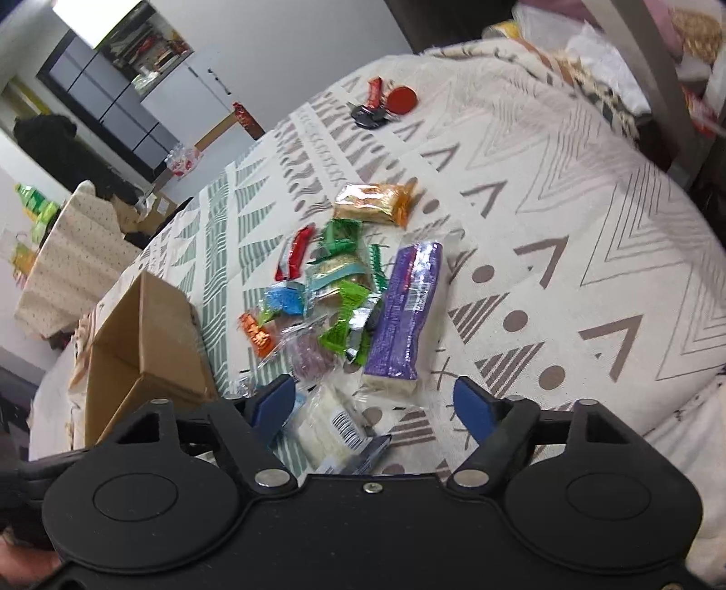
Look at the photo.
depth from camera for point column 304, row 20
(Unit: millimeters)
=> 1094mm
How far does point column 442, row 30 lie from the point of view of this shot (millimeters)?
=> 477mm
If you measured straight from point column 552, row 50 to point column 424, row 463 with a ruler, what would you get (millimeters)?
=> 492mm
Of point column 493, row 122 and point column 424, row 463, which is a longer way from the camera?
=> Point column 493, row 122
Compute the depth of point column 552, row 50 in camera coordinates. (Unit: millimeters)
=> 307mm
